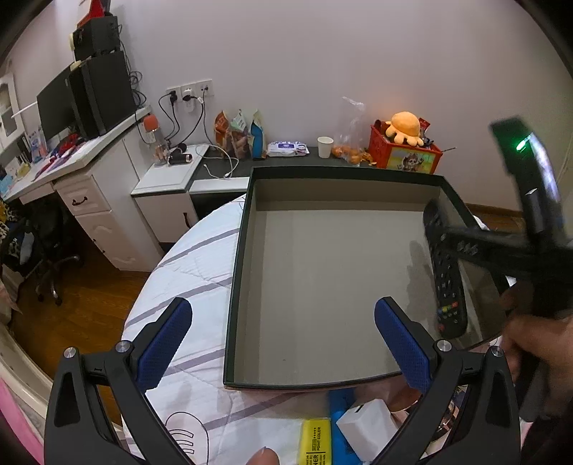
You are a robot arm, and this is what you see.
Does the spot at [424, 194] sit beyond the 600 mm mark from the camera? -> no
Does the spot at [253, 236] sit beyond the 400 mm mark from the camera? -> no
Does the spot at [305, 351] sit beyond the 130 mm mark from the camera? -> yes
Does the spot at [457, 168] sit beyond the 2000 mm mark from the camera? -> no
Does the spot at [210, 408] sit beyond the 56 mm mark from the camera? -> yes
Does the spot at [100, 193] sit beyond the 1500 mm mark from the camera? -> no
